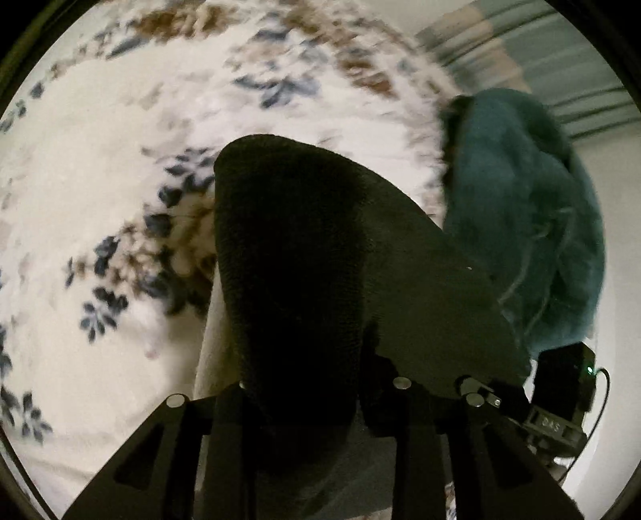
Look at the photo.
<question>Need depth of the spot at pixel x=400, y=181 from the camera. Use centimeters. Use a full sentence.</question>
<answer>Relative to the camera, the spot at pixel x=400, y=181 sits at a depth of 28.9cm.</answer>
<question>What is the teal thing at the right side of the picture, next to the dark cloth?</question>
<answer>It is a bunched-up piece of soft, teal fabric.</answer>
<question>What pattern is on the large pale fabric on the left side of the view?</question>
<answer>A floral and leaf print.</answer>
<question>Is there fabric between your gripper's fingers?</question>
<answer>Yes, dark fabric.</answer>
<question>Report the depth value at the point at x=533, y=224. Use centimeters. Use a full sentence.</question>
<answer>Along the camera's viewing axis, the point at x=533, y=224 is 37.7cm out.</answer>
